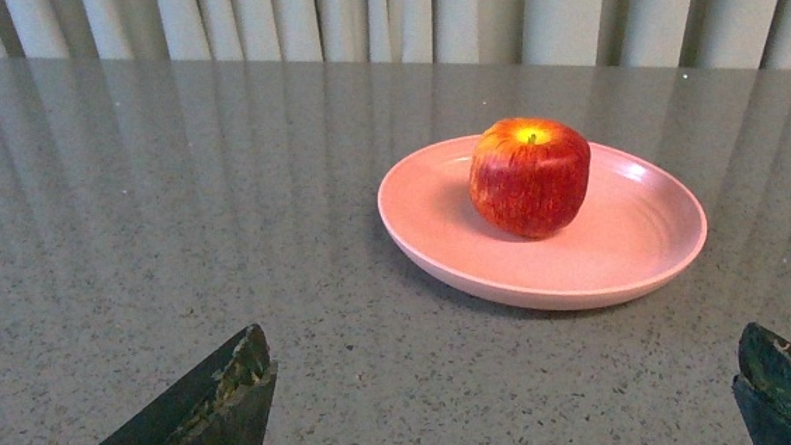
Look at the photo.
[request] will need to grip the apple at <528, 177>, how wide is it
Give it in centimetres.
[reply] My estimate is 6.8 centimetres.
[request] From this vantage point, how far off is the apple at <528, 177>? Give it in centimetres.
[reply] Maybe 30.7 centimetres.
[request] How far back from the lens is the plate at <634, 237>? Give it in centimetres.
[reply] It's about 34.5 centimetres away.
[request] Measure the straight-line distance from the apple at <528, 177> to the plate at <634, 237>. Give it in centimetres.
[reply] I'd say 8.8 centimetres.
